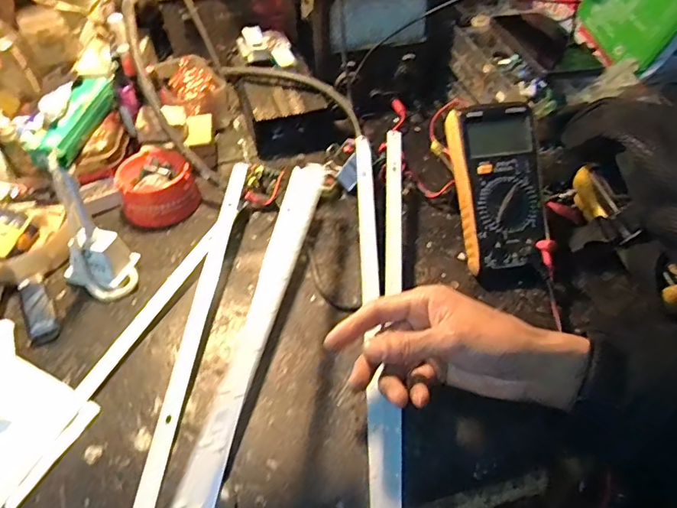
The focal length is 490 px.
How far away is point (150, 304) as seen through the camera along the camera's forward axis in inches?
18.66

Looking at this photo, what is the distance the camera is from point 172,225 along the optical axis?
558 millimetres

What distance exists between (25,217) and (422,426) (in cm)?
43.2

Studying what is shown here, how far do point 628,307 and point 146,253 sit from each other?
0.493 metres

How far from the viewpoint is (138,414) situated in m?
0.398

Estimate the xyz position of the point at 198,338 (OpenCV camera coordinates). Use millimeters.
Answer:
(-124, 75, 436)

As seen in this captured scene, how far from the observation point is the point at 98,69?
622 mm

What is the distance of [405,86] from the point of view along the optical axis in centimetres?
70.0

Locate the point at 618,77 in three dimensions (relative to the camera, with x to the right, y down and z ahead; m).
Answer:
(0.311, -0.196, 0.547)

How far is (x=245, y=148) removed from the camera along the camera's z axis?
2.085ft

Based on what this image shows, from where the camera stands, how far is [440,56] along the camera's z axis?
74.1 cm

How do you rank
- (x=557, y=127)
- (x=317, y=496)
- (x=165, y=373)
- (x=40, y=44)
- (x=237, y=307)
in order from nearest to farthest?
1. (x=317, y=496)
2. (x=165, y=373)
3. (x=237, y=307)
4. (x=557, y=127)
5. (x=40, y=44)

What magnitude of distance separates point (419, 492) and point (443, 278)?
0.205m

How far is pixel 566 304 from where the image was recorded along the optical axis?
47.8 centimetres

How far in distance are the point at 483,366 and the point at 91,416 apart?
0.308 m

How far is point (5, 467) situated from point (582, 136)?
615 millimetres

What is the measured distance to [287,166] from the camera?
647 mm

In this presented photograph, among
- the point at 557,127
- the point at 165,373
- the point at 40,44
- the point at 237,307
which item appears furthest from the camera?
the point at 40,44

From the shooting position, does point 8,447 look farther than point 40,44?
No

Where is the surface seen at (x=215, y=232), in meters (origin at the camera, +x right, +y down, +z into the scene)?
(-0.129, -0.022, 0.516)

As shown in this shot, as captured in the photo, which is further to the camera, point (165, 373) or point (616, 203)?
point (616, 203)

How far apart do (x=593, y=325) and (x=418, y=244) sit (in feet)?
0.610

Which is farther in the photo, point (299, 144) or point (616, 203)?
point (299, 144)
